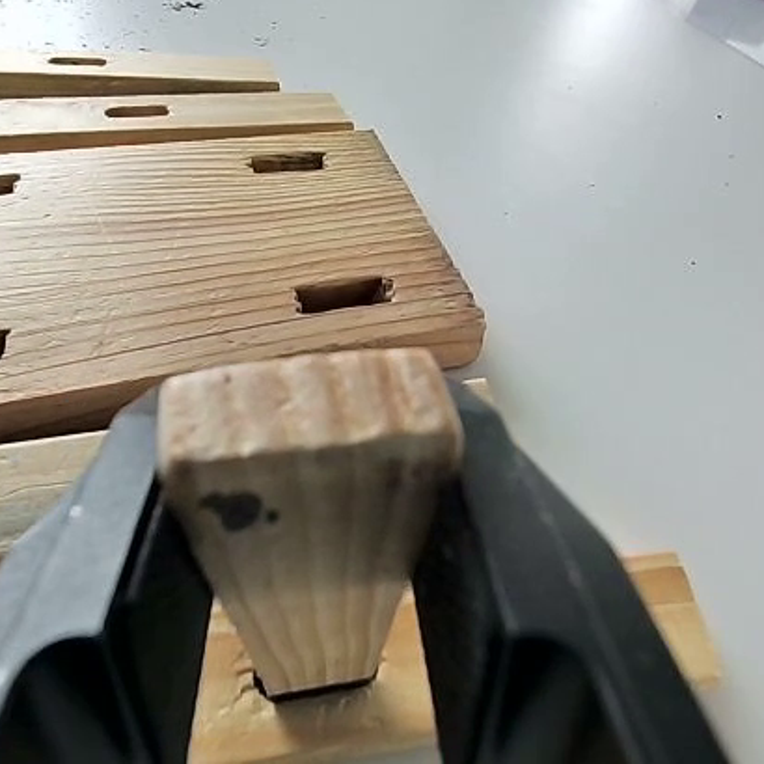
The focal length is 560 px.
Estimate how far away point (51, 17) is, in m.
0.35
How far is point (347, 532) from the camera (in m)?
0.07
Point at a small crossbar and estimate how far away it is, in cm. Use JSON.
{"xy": [302, 483], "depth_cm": 6.3}
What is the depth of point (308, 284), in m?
0.20
